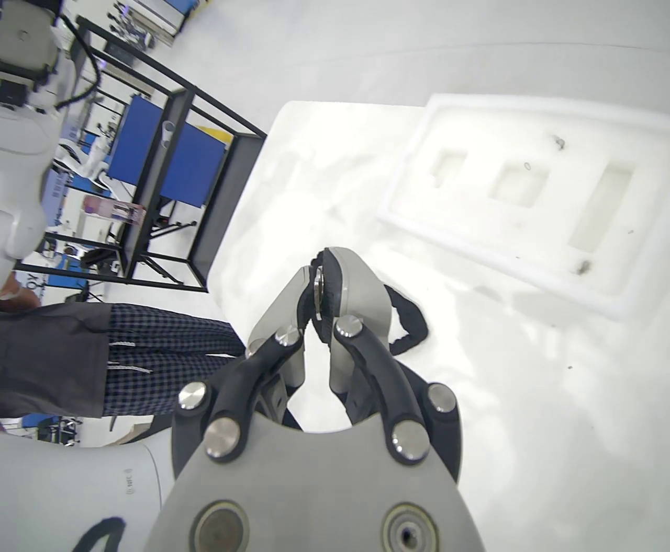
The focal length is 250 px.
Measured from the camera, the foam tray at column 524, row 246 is 26.8 cm away.
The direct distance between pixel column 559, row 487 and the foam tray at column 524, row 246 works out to 26.1 cm.
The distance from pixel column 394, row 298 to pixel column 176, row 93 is 111.9 cm.
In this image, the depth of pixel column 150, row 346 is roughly 74.0 cm.
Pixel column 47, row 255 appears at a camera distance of 306.7 cm.
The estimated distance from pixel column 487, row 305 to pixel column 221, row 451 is 34.4 cm.
